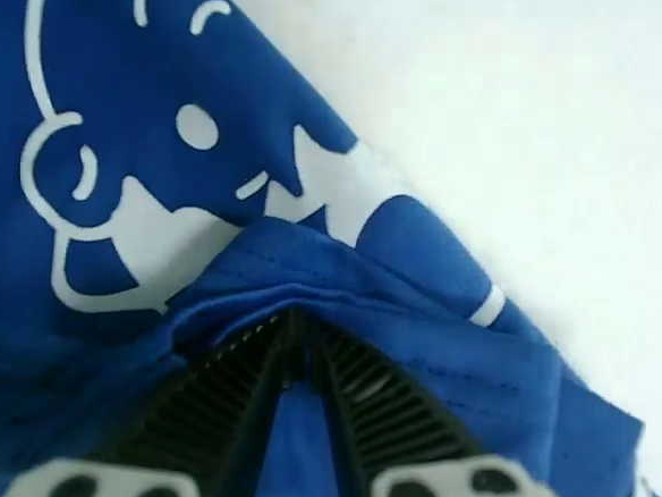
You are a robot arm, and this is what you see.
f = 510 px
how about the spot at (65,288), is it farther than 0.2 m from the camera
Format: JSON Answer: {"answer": false}
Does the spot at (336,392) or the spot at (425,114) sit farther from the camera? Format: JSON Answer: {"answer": "spot at (425,114)"}
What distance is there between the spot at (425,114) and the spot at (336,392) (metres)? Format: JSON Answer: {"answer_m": 0.079}
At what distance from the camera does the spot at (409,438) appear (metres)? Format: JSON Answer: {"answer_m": 0.089}
